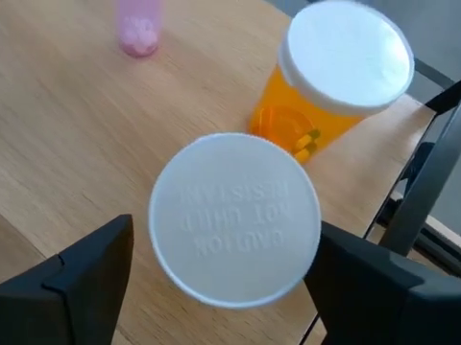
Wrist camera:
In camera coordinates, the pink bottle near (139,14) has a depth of 0.147 meters.
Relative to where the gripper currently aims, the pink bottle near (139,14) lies 0.033 meters to the left and 0.075 meters up.
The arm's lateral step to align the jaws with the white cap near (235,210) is 0.002 meters to the right.
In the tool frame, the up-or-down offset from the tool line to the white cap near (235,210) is 0.020 meters up.
